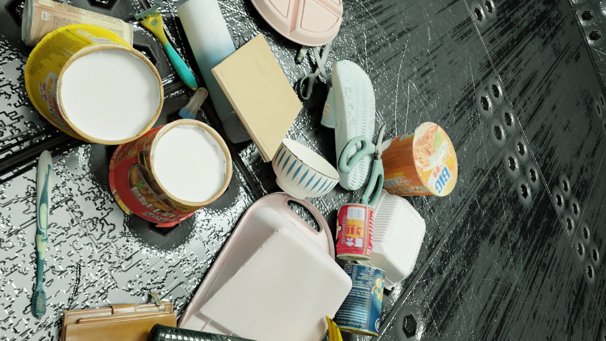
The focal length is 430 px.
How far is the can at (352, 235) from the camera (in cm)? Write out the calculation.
Opposite edges: (355, 203), (353, 260)
Actual size parallel to the image plane: about 10.2 cm
Apparent size = sqrt((355 - 353)^2 + (260 - 203)^2) = 57 px
Depth = focal length * actual size / apparent size = 430 * 10.2 / 57 = 76.9 cm
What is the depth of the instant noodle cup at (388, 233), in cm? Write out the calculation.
Opposite edges: (411, 204), (384, 286)
Actual size parallel to the image plane: about 17.0 cm
Apparent size = sqrt((411 - 384)^2 + (286 - 204)^2) = 86 px
Depth = focal length * actual size / apparent size = 430 * 17.0 / 86 = 85.0 cm
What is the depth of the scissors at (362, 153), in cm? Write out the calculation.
Opposite edges: (384, 124), (368, 205)
Actual size parallel to the image plane: about 15.5 cm
Apparent size = sqrt((384 - 368)^2 + (205 - 124)^2) = 83 px
Depth = focal length * actual size / apparent size = 430 * 15.5 / 83 = 80.3 cm
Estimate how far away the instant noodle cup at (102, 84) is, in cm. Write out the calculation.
Opposite edges: (24, 84), (162, 84)
Actual size parallel to the image plane: about 15.7 cm
Apparent size = 162 - 24 = 138 px
Depth = focal length * actual size / apparent size = 430 * 15.7 / 138 = 48.9 cm
